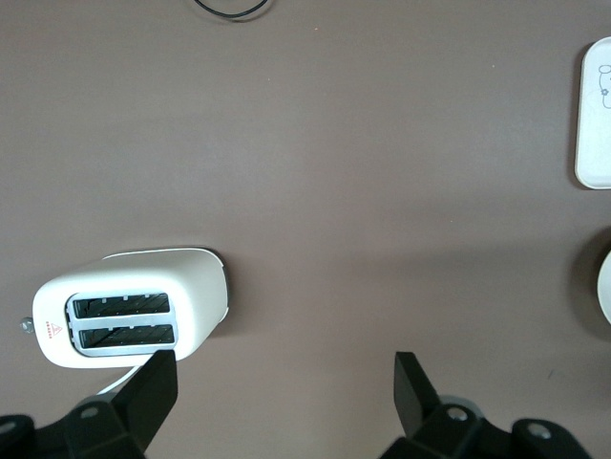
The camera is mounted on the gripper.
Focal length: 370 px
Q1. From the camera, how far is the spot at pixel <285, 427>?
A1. 65.1 centimetres.

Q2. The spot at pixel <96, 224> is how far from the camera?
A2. 61.8 centimetres.

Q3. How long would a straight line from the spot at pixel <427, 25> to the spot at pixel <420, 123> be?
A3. 14.6 centimetres.

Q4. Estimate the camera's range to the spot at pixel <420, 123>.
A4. 57.7 centimetres.

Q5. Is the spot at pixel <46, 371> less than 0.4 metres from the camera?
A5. No.

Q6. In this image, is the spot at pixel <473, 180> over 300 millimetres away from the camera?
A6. Yes.

